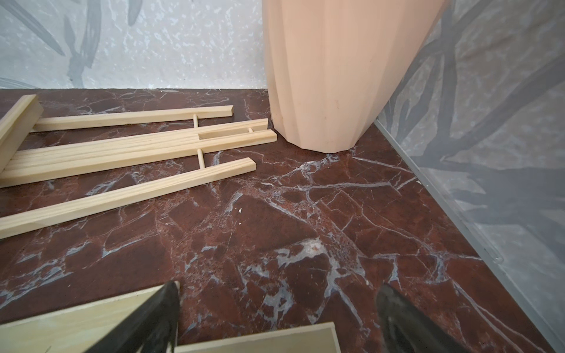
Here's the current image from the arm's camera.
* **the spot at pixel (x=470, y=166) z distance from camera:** 11in
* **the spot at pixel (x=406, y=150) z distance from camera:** 15in
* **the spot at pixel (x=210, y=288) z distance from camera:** 7in
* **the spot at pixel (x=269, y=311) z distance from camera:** 6in
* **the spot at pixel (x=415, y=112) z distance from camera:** 14in
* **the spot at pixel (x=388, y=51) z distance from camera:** 7in
